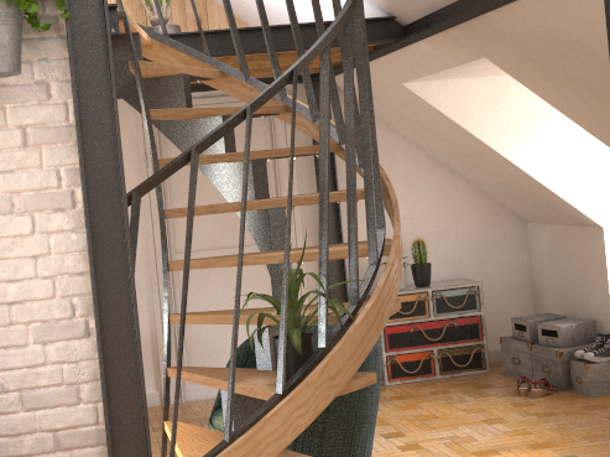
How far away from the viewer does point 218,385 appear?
4407 millimetres

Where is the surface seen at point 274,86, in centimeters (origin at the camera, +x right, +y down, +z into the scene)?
(-11, -52, 395)

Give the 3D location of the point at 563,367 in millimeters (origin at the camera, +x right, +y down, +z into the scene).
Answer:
(1760, 943, 7698)

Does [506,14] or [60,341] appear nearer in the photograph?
[60,341]

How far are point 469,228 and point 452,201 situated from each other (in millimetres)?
261

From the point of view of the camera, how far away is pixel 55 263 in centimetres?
354

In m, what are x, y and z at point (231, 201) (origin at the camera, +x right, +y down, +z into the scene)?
(-0.35, -0.13, 5.24)

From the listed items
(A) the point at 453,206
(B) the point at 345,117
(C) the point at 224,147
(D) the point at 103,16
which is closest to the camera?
(D) the point at 103,16

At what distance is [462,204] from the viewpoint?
886cm

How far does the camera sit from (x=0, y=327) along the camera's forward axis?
3.51 m

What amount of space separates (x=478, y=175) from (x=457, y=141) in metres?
0.63

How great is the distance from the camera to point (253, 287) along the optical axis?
8.49 m

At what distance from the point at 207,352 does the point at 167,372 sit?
3.68 meters

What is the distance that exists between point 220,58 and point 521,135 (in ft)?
7.32

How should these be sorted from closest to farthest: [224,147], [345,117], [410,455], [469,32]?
[345,117] → [224,147] → [469,32] → [410,455]

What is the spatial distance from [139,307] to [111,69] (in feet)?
16.4

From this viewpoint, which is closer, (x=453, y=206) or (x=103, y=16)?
(x=103, y=16)

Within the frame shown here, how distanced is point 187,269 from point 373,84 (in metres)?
4.30

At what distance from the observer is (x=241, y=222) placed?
3880mm

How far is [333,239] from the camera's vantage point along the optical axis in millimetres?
8552

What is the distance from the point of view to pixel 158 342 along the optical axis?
8326mm

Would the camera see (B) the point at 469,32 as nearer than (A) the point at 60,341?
No

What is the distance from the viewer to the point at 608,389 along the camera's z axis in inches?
294
